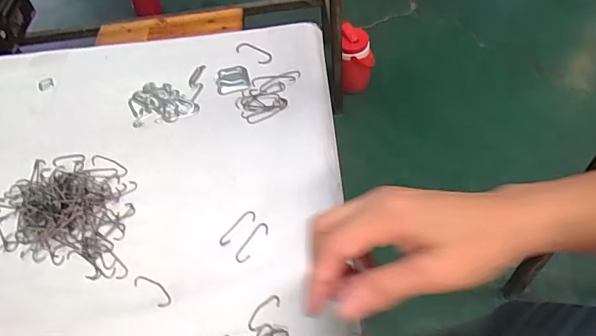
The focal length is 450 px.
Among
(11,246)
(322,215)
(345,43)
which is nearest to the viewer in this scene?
(322,215)

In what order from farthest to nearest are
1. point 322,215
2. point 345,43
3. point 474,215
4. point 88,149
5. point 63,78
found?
point 345,43, point 63,78, point 88,149, point 322,215, point 474,215

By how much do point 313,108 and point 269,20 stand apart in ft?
2.82

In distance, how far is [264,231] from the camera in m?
0.40

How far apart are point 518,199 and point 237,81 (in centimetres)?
34.1

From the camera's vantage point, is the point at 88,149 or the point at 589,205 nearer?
the point at 589,205

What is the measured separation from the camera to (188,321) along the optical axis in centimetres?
35.8

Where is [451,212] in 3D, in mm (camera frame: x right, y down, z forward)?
(81, 23, 239)

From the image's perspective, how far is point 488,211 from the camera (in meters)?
0.24

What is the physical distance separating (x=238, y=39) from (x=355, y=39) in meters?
0.91

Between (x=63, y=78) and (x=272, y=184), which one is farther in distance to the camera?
(x=63, y=78)

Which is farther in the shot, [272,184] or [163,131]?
[163,131]

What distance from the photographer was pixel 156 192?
436 millimetres

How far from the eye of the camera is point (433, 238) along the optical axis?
9.33 inches

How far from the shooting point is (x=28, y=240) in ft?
1.33

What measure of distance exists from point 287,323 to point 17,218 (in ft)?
0.88

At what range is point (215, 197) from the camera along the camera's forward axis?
429mm

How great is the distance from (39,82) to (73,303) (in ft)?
0.94

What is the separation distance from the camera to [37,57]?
1.778 ft

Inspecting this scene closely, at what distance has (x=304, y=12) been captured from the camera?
1290mm

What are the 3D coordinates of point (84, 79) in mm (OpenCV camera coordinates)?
(-251, -103, 529)

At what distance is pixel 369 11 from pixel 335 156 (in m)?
1.76

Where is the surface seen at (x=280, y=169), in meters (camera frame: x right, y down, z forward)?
(-0.018, 0.001, 0.441)
